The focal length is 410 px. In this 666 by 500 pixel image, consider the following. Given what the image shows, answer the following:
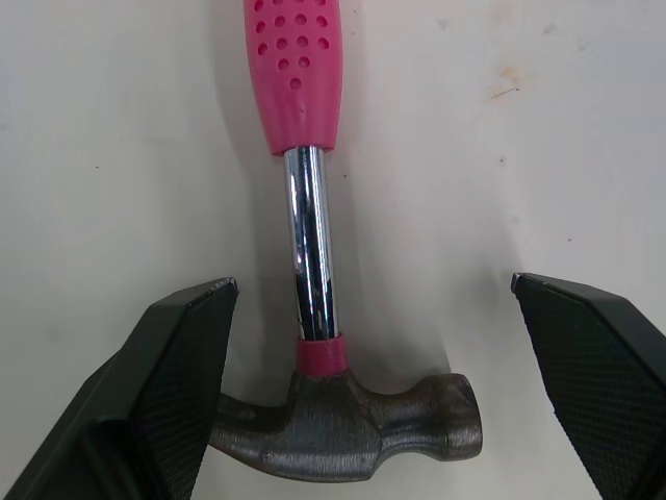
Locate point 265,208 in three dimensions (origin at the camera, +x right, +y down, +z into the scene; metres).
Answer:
(-0.017, -0.011, 0.103)

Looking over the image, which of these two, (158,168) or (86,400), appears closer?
(86,400)

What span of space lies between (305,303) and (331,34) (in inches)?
2.31

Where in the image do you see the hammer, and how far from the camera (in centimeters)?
(312, 234), 9.1 centimeters

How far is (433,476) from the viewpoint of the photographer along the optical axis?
0.11m

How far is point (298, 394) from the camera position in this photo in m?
0.09

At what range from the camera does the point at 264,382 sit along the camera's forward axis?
0.11 m

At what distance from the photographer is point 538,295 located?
0.09 m

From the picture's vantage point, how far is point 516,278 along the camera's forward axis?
9.8 cm

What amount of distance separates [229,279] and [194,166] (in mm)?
29

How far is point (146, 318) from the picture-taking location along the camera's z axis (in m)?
0.07

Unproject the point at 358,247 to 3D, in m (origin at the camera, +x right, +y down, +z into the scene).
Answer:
(0.006, -0.001, 0.102)

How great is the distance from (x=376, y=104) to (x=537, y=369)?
7.8cm

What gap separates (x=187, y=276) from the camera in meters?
0.10

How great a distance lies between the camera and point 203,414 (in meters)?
0.08
